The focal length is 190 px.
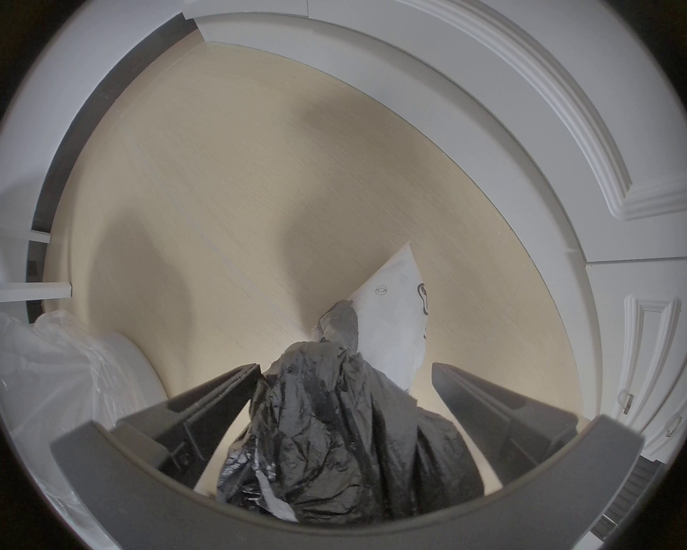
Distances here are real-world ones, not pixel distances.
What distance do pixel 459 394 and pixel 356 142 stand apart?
23.4 cm

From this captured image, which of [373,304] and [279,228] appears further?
[279,228]

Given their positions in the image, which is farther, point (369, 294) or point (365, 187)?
point (365, 187)

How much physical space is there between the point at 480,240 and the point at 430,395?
7.66 inches

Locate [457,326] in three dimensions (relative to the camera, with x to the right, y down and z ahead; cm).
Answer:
(13.1, 5.7, 18.7)

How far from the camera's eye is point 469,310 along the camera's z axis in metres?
0.19

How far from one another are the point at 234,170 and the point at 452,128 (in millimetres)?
240

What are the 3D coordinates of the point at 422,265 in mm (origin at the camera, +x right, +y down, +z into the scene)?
(82, -12, 184)

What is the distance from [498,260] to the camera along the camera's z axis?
0.624ft

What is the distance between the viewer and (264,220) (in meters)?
0.17

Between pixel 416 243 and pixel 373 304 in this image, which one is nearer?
pixel 373 304

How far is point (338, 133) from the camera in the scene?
17.8 centimetres

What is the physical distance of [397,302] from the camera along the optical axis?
0.12 metres

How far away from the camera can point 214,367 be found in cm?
17.1

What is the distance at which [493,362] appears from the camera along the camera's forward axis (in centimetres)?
19.2

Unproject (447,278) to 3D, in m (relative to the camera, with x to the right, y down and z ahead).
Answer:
(0.114, 0.002, 0.186)

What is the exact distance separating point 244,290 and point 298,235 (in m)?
0.08

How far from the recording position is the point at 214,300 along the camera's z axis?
171mm

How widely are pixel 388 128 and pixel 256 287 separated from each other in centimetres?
23.4

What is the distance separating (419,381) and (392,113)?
1.062ft

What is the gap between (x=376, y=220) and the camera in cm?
18.1
